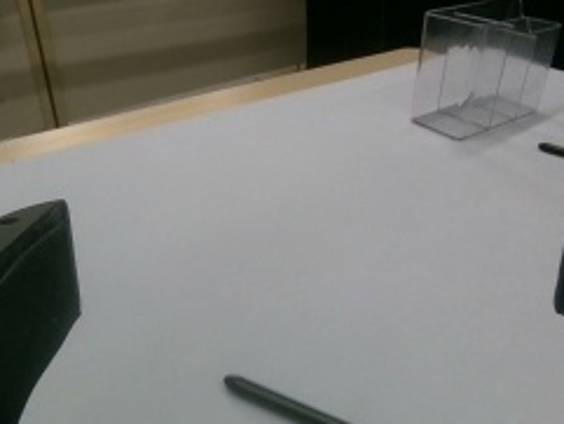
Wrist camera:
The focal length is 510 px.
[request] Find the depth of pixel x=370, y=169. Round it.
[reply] 0.40 m
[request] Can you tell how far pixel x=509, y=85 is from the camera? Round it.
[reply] 0.45 m
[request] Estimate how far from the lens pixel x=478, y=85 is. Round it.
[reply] 0.43 m
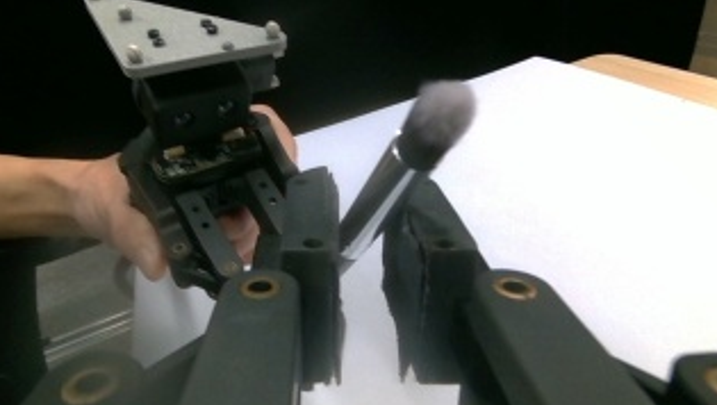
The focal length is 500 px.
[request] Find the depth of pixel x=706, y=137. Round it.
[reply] 0.41 m
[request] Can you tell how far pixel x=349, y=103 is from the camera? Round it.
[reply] 1.03 m
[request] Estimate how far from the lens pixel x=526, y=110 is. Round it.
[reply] 0.50 m
